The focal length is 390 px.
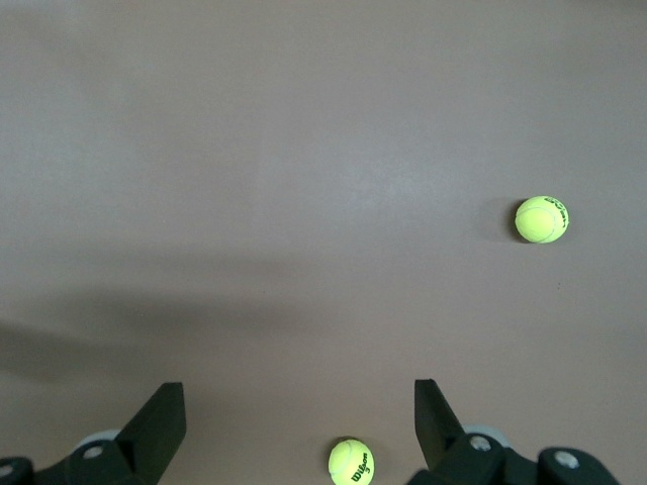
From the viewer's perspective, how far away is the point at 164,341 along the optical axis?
0.59 meters

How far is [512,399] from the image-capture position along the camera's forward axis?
603mm

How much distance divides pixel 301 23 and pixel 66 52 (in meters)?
0.34

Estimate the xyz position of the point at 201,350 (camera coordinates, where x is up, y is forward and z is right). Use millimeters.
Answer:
(-162, 594, -189)

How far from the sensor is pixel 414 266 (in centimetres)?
58.2

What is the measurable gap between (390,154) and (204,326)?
378 millimetres

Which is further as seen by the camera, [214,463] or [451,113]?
[214,463]

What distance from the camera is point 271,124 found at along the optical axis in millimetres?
562

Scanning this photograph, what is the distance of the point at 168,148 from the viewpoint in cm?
56.5

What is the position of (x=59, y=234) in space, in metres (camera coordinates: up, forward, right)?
(0.014, 0.577, -0.397)

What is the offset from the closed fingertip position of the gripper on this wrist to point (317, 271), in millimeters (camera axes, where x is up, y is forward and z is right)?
(19, 419, -1)

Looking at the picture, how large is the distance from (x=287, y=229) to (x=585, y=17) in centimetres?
51.7

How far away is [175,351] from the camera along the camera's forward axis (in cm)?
59.4

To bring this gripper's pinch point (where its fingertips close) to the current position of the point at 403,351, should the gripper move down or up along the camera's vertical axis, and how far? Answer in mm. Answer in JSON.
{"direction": "down", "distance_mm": 103}

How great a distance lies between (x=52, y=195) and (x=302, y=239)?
1.232ft

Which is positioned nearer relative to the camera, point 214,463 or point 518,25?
point 518,25

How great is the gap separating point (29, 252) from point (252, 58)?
437 millimetres

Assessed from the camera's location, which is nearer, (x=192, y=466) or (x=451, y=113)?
(x=451, y=113)

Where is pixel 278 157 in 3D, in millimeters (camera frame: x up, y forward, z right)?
(126, 566, -69)

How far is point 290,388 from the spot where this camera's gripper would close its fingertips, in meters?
0.47

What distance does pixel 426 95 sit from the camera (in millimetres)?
557

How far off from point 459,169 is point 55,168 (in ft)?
1.94

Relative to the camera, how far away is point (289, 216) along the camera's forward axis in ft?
1.89

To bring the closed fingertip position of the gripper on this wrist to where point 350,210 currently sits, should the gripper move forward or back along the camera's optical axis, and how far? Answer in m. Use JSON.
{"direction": "forward", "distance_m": 0.410}

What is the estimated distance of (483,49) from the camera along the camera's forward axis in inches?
21.68
